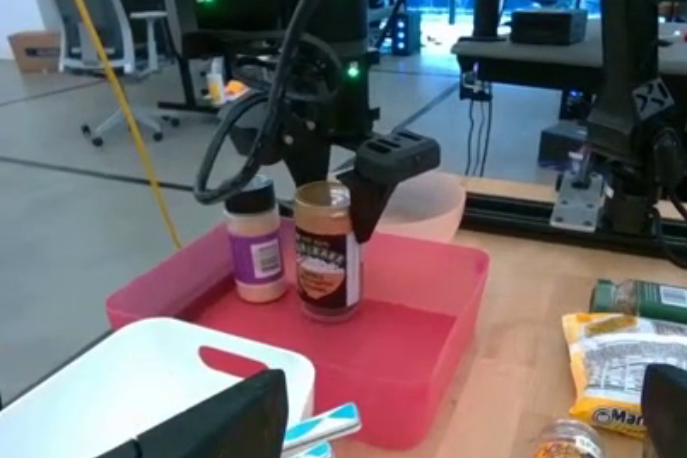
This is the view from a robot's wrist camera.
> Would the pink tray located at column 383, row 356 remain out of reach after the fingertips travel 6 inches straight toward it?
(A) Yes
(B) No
(A) Yes
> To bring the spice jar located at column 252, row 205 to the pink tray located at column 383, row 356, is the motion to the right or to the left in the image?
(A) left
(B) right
(B) right
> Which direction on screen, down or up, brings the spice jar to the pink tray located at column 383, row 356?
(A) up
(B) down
(B) down
